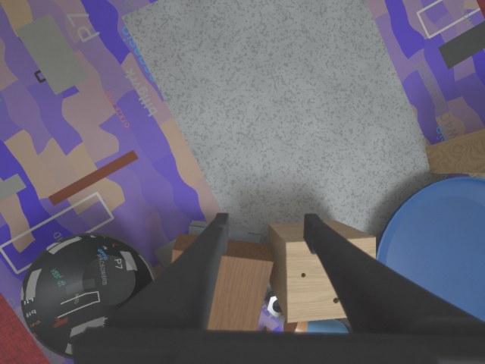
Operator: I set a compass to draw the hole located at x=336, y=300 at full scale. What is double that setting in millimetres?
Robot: ~6 mm
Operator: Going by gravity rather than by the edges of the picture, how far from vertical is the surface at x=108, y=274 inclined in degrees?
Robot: ~90 deg
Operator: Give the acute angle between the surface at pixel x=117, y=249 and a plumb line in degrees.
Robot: ~45 deg
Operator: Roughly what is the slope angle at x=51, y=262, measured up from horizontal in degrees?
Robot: ~50 deg
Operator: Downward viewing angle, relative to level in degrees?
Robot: ~84 deg
